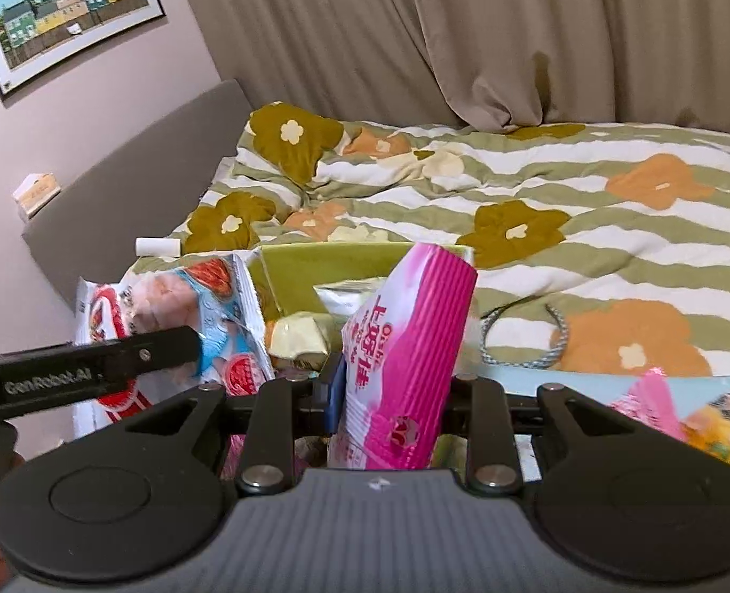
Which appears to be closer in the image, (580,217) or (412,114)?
(580,217)

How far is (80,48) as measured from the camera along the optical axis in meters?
0.885

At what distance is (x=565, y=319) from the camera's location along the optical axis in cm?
60.8

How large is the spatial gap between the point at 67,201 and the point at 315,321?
1042mm

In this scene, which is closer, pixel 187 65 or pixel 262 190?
pixel 262 190

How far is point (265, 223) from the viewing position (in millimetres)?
1052

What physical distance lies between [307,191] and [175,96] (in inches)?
29.20

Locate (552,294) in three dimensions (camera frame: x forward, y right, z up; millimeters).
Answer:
(648, 330, 0)

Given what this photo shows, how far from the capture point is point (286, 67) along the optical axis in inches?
53.69

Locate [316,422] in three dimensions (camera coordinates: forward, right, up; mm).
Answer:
(99, -13, -33)

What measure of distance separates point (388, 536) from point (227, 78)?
1832mm

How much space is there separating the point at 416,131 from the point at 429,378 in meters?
1.345

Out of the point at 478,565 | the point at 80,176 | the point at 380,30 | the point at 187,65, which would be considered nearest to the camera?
the point at 478,565

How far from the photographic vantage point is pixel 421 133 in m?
1.276

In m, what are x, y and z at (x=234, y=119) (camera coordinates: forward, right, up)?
(1.446, -0.539, 0.712)

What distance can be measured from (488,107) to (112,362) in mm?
1239

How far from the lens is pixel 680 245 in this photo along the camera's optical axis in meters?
0.604

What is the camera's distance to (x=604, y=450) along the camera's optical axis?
59 mm

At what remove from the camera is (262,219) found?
1059 mm

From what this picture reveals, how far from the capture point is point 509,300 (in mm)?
668

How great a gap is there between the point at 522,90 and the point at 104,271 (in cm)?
144.0

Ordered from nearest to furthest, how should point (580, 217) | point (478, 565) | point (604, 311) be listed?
point (478, 565) < point (604, 311) < point (580, 217)

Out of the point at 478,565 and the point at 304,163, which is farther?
the point at 304,163
